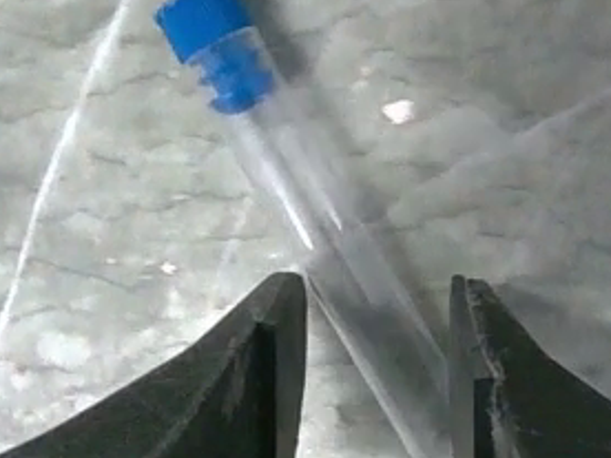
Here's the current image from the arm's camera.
range the surface at [368, 151] to the surface at [384, 7]	2.3 centimeters
depth of the surface at [384, 7]	14.7 centimeters
the surface at [388, 352] depth (from camera)	15.8 centimeters
the surface at [375, 372] range from camera	15.9 centimeters
sensor-to-surface at [355, 381] distance	16.0 centimeters
